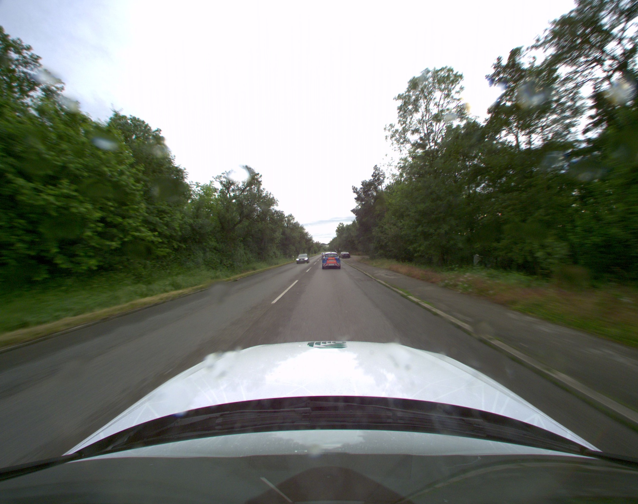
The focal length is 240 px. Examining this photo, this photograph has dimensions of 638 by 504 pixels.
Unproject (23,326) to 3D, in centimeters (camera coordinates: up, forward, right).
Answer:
(-191, 611, -768)

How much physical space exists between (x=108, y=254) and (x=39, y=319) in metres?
5.82

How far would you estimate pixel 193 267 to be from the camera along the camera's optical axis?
17527 millimetres

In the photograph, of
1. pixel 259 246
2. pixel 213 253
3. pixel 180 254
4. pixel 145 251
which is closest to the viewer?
pixel 145 251

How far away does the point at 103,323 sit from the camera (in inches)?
243

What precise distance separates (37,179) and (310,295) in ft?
37.9

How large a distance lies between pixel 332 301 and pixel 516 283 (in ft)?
18.3

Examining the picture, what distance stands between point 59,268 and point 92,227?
1.89 m

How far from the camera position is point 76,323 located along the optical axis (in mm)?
5821

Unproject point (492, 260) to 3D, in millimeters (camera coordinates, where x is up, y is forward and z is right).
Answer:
(-776, 18805, 13302)

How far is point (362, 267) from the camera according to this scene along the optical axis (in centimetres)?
2221

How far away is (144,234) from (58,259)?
3.04 metres

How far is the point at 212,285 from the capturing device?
12673 millimetres

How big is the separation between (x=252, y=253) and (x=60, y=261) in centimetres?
2295

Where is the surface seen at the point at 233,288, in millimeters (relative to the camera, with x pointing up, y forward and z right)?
(-1793, 11339, -4284)

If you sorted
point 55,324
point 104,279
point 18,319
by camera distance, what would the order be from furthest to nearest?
1. point 104,279
2. point 18,319
3. point 55,324

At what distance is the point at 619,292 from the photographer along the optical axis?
14.6 ft

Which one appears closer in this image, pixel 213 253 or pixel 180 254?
pixel 180 254

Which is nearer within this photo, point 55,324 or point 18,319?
point 55,324

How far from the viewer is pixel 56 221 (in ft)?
29.0

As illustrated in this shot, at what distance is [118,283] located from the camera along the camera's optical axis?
436 inches

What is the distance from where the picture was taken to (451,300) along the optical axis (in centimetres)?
694

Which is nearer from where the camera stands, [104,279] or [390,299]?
[390,299]
